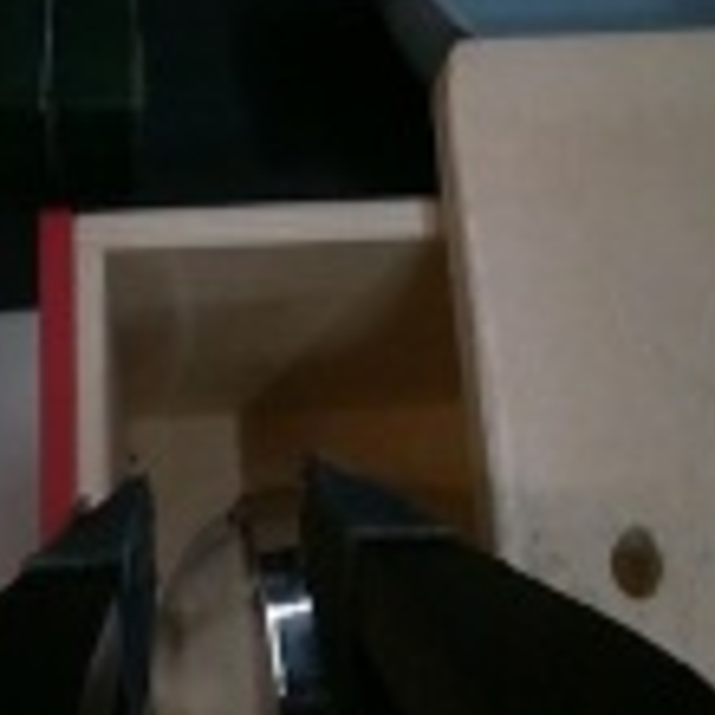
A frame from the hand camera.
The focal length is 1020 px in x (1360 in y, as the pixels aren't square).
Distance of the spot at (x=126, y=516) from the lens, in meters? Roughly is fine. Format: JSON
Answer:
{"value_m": 0.12}
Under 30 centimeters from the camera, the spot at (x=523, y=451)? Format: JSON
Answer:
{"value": true}
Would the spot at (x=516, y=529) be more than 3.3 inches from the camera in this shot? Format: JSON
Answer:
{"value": true}
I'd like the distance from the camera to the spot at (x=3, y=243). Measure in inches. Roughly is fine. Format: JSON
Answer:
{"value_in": 11}
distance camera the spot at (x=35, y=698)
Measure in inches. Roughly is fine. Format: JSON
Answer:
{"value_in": 3}
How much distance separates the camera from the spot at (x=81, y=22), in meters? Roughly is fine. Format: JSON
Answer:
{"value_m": 0.27}
